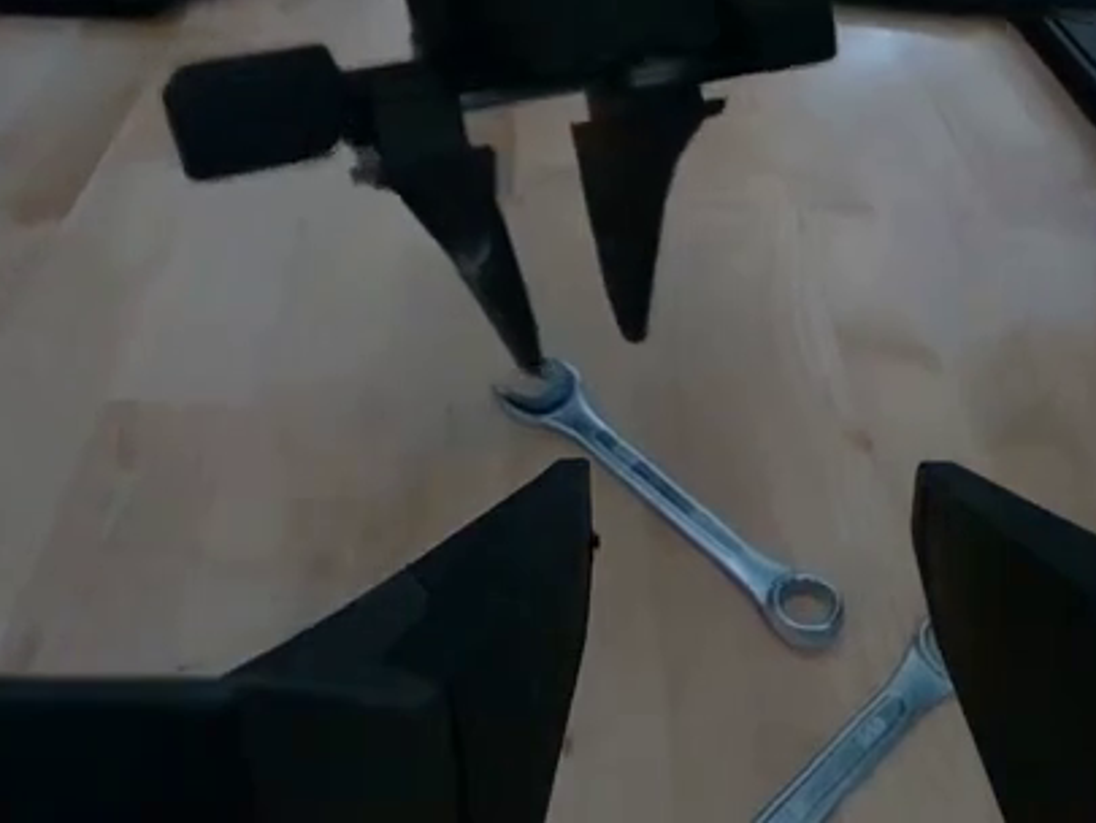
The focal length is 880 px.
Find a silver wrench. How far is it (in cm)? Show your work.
Pixel: (556, 407)
Edges: (540, 390), (836, 635)
Span in the image = sqrt((836 - 540)^2 + (635 - 390)^2) = 384 px
Actual span: about 12.6 cm
Depth = focal length * actual span / span in the image = 880 * 12.6 / 384 = 28.9 cm
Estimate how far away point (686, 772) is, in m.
0.229
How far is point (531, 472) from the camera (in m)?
0.288
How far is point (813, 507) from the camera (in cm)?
29.5
